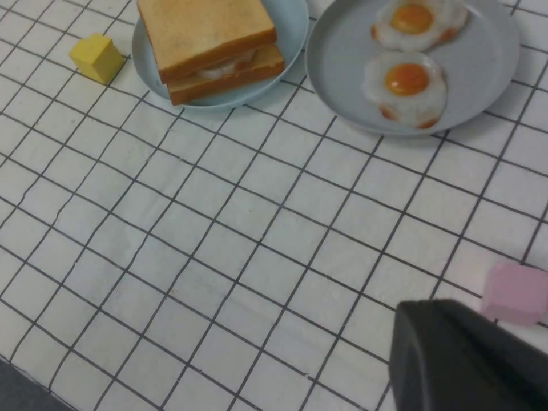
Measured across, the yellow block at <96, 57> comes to 4.6 centimeters.
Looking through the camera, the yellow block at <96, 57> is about 54.0 centimeters away.
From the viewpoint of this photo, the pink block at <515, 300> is 36.1 centimeters away.
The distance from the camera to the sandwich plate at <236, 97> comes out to 51.8 centimeters.
